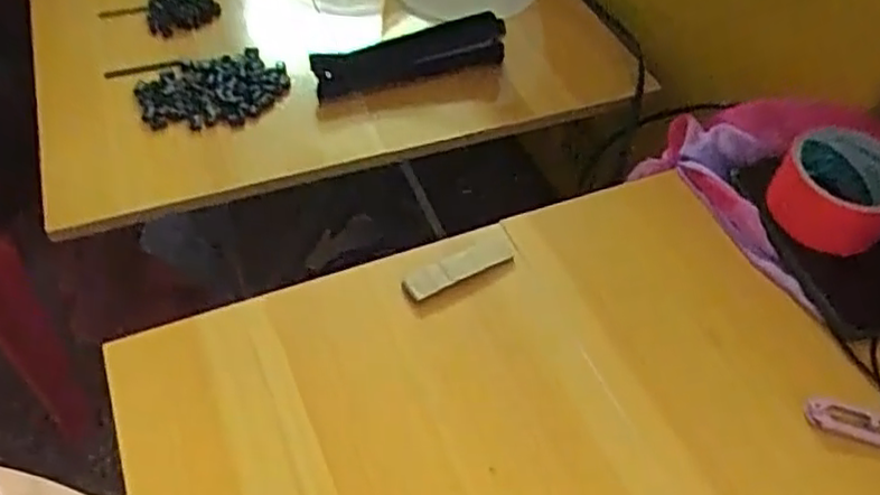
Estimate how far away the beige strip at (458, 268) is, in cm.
55.5
